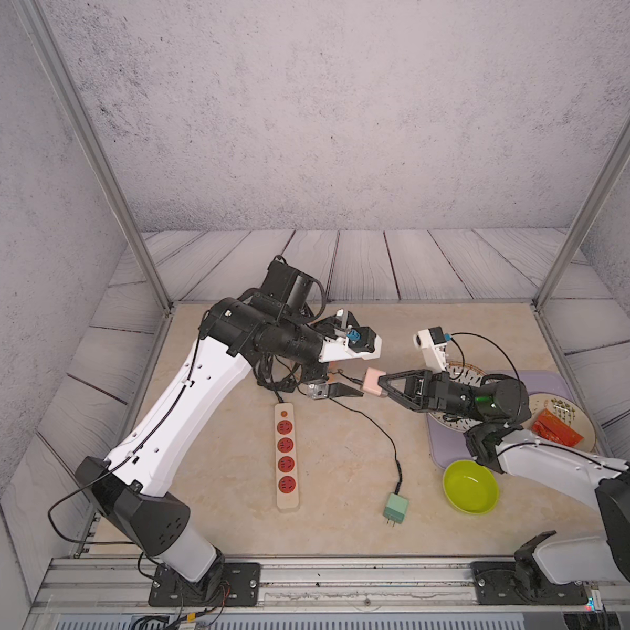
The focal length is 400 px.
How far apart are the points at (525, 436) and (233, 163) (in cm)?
84.1
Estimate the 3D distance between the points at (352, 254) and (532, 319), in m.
0.579
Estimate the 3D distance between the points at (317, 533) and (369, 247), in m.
0.732
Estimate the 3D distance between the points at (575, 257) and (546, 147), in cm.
34.2
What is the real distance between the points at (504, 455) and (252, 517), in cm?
52.6
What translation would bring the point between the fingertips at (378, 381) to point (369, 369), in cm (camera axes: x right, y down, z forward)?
-1.4, -2.0, 0.3
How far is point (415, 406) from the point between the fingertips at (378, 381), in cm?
7.1
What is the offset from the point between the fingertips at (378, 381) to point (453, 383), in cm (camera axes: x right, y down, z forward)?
12.7, 0.4, 1.0
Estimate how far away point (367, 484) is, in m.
0.878
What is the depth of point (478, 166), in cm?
94.6
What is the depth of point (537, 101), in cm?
84.2
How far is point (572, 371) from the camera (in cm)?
112.0
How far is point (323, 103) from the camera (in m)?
0.847
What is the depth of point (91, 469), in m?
0.421
